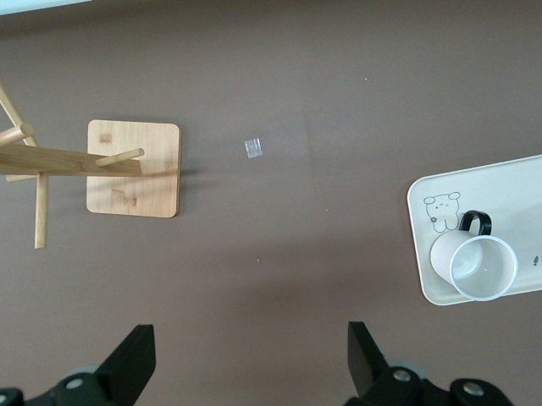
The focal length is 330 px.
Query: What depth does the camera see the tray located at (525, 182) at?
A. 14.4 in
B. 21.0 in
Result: B
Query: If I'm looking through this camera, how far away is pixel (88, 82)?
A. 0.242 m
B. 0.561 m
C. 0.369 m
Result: B
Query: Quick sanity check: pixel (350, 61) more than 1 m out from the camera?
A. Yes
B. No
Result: B
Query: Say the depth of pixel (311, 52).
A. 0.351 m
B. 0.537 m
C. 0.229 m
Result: B
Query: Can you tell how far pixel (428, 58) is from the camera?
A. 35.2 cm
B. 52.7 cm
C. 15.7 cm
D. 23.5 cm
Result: B
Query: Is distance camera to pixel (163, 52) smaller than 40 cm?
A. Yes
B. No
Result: B
